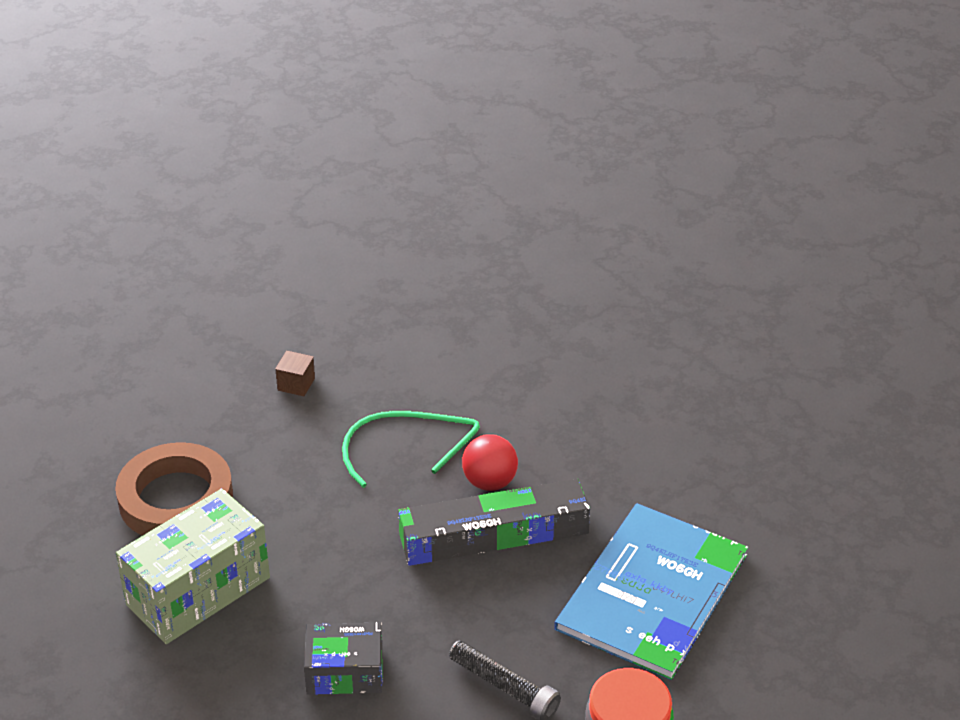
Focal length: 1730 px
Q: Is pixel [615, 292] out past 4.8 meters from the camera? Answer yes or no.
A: no
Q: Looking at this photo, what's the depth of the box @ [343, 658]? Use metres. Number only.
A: 1.55
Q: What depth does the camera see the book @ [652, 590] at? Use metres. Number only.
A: 1.65
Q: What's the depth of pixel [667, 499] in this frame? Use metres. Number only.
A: 1.76
